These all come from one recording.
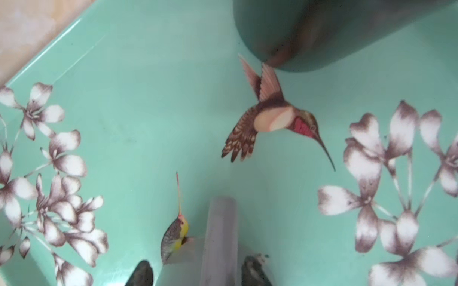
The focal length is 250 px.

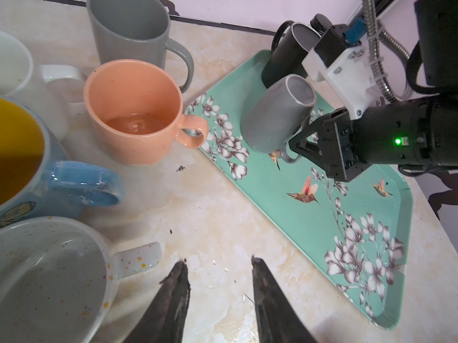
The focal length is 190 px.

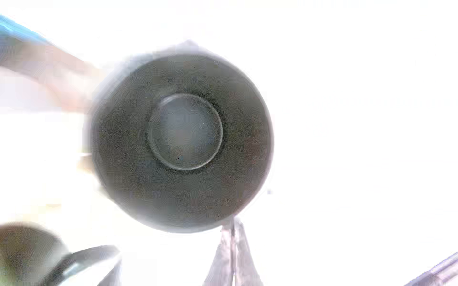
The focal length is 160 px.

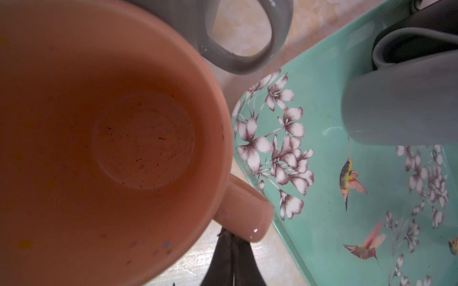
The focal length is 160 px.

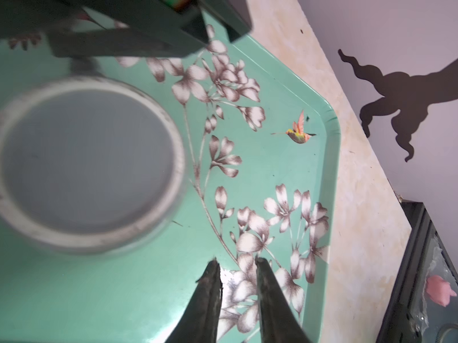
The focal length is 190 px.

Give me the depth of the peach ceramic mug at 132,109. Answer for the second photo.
25.0 centimetres
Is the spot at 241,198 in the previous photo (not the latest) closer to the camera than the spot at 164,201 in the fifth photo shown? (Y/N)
Y
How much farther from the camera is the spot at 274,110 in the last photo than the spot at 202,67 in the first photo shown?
8.5 centimetres
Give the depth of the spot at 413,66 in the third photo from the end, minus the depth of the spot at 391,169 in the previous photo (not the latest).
3.6 centimetres
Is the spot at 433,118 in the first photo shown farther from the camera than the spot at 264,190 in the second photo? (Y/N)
N
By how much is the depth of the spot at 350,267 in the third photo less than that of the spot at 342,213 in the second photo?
11.7 centimetres
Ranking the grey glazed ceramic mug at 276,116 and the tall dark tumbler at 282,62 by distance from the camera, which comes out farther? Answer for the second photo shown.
The tall dark tumbler
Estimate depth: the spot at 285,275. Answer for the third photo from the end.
21.0 centimetres
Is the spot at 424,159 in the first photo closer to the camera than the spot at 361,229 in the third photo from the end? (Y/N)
Y
